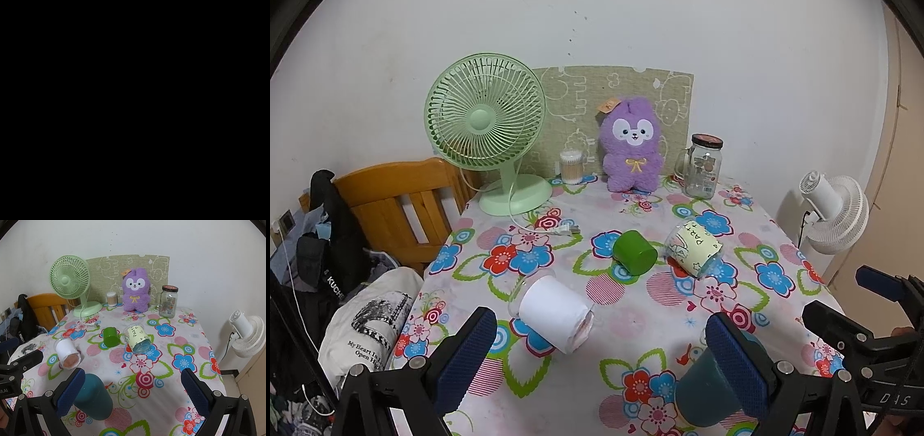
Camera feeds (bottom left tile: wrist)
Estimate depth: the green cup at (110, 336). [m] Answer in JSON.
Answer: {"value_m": 0.345}
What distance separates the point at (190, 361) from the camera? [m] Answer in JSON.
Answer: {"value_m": 0.304}
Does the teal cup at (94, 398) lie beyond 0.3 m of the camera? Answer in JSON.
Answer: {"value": false}
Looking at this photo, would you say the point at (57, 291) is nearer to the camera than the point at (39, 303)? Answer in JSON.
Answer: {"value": true}
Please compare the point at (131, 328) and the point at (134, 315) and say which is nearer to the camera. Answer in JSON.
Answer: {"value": "point at (131, 328)"}
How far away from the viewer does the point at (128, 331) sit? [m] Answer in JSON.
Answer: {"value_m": 0.339}
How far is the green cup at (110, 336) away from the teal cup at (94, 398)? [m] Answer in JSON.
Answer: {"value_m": 0.224}
